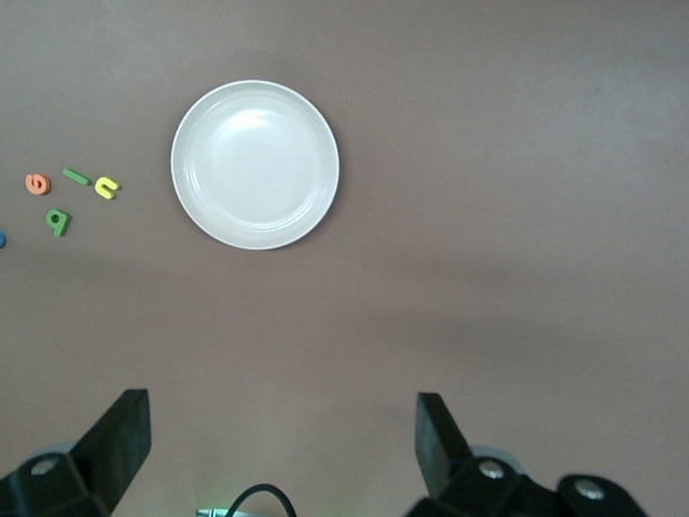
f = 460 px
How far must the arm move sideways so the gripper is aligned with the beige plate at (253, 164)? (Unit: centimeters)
left by 6.3 centimetres
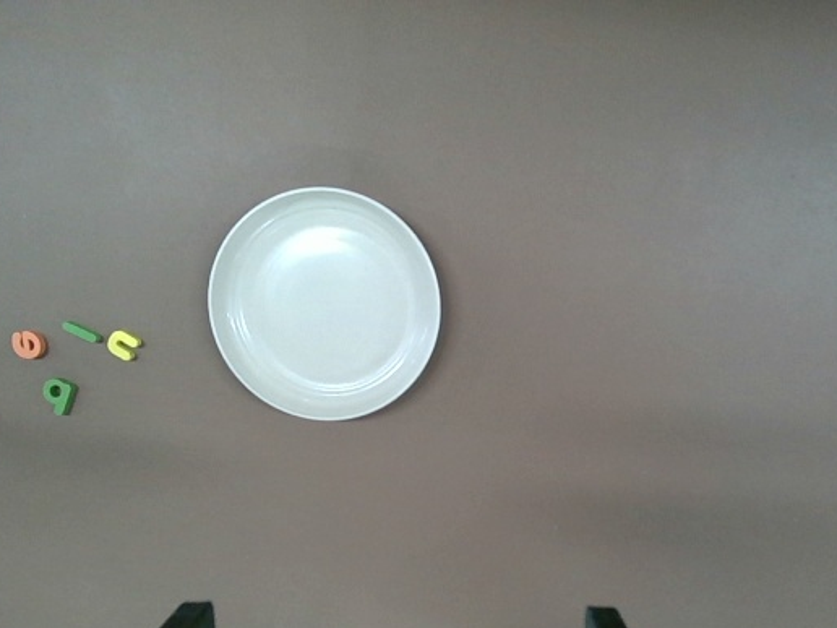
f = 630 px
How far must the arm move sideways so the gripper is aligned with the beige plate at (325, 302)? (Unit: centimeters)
left by 9.3 centimetres
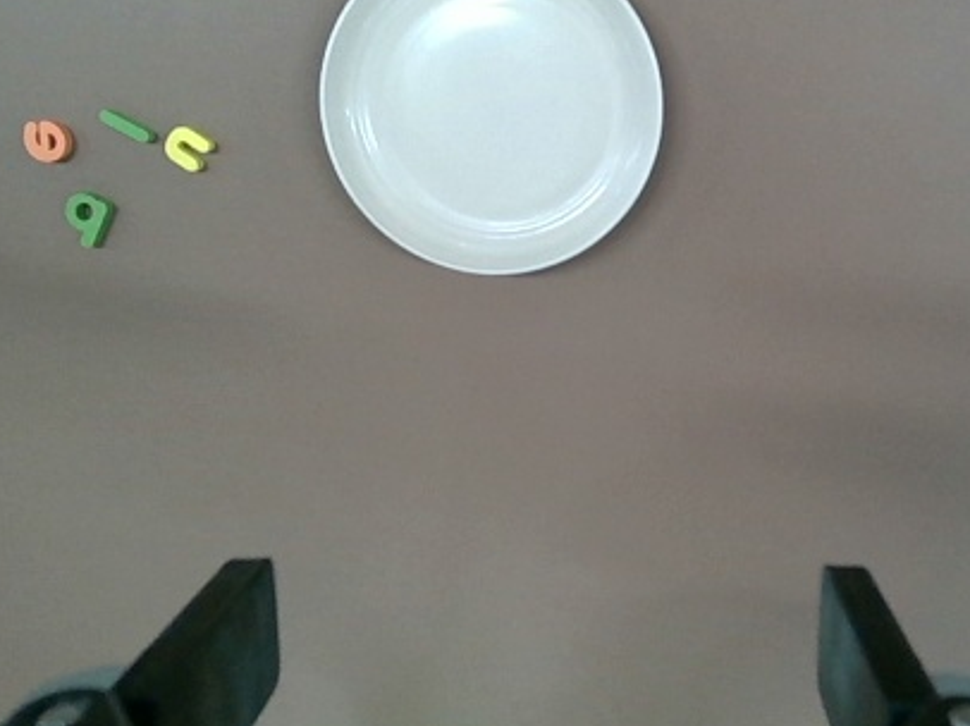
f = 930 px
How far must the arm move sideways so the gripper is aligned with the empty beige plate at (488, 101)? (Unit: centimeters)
left by 6.3 centimetres
